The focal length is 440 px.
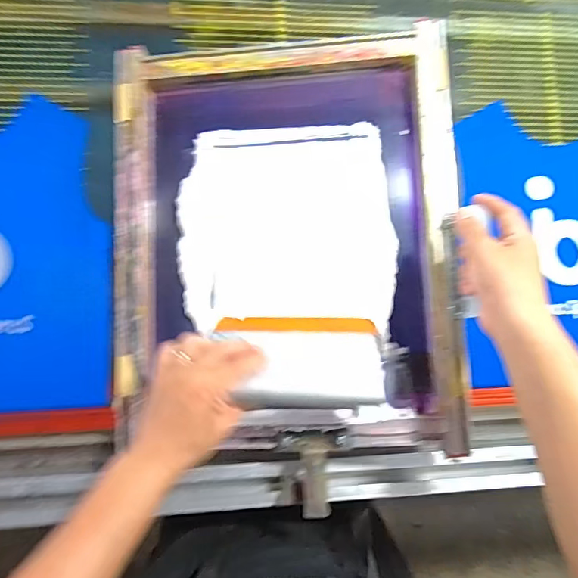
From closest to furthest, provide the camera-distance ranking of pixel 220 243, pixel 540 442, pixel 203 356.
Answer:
pixel 540 442, pixel 203 356, pixel 220 243

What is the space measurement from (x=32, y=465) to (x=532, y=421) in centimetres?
53.1

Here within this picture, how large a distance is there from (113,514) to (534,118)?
71.3 cm

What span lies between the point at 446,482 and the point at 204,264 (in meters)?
0.397

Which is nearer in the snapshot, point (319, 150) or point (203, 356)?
point (203, 356)

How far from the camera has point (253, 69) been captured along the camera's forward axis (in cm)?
54.5

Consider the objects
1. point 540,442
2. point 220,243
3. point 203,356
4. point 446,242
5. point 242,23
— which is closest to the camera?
point 540,442

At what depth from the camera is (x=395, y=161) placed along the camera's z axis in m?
0.532

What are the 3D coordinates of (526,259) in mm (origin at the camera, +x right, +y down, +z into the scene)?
(216, -27, 401)

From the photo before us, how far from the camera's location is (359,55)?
1.754 ft

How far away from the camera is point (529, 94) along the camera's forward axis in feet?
2.087

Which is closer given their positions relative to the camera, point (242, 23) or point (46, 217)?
point (46, 217)

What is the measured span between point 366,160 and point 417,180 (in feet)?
0.216

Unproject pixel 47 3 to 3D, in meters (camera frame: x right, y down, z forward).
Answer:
(-0.321, -0.379, 0.585)

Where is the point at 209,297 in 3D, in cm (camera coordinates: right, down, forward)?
(-9.8, 1.1, 53.9)

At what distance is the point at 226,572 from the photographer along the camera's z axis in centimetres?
47.1

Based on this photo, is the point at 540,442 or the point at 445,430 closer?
the point at 540,442

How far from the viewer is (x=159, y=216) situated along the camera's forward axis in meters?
0.548

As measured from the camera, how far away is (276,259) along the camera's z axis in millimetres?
550

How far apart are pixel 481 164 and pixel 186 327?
0.462 meters

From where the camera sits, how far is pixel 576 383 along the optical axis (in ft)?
1.127

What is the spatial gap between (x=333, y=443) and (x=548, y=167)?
19.27 inches

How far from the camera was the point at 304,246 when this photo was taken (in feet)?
1.801
